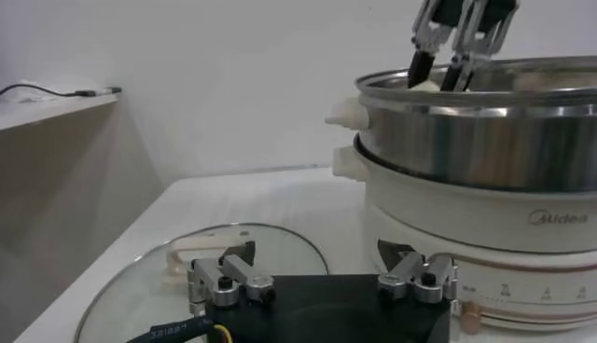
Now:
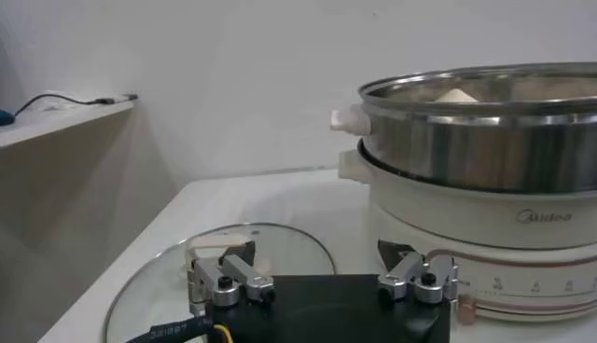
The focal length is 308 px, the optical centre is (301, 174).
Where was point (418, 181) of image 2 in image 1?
[419, 178]
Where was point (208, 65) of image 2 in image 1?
[196, 58]
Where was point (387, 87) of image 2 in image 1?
[385, 80]
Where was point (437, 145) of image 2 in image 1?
[442, 139]
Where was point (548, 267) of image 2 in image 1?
[559, 273]
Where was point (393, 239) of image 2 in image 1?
[392, 239]
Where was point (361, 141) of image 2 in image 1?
[357, 136]
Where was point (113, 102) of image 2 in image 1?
[94, 94]
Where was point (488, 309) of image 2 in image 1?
[493, 317]
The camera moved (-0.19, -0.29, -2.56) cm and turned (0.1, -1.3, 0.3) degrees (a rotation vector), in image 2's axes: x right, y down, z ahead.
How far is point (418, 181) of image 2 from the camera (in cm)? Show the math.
Match in image 1: (419, 178)
Lens distortion: small
With the camera's turn undone = (419, 178) rotated by (-0.1, 1.3, -0.3) degrees = (427, 178)
Shift in x = 427 - 418 = 9 px, too small to triangulate
Depth ≈ 28.1 cm
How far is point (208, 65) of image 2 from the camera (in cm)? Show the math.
Match in image 1: (196, 58)
Lens distortion: small
With the camera's turn undone = (196, 58) rotated by (-0.1, 1.3, -0.3) degrees = (203, 60)
Shift in x = 203 - 208 = -5 px, too small to triangulate
Depth ≈ 66.9 cm
